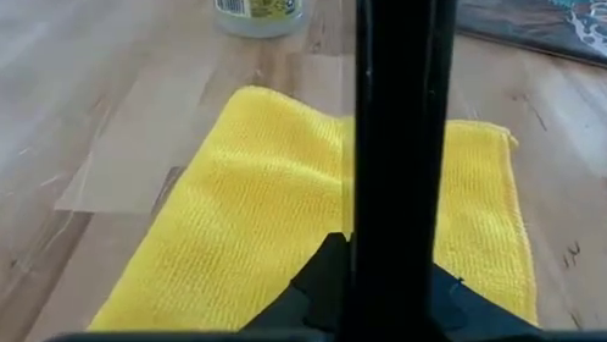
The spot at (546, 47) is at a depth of 297 millimeters.
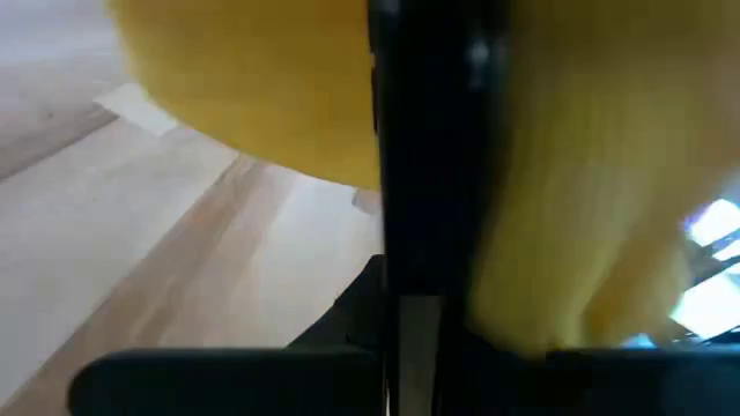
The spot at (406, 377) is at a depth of 75 millimeters.
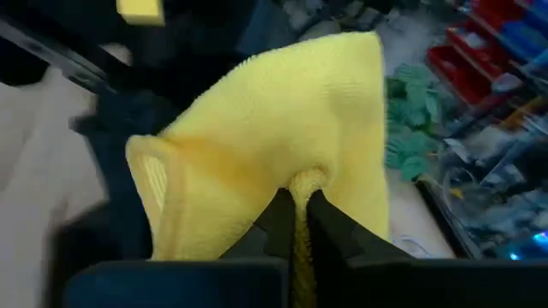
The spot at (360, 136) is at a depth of 109 millimeters.
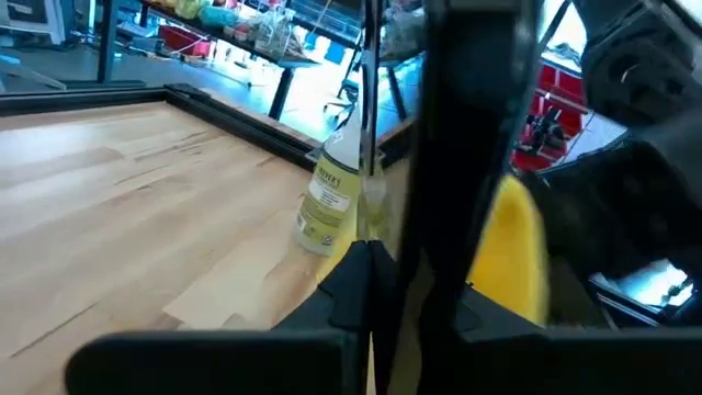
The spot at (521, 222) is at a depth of 162 millimeters.
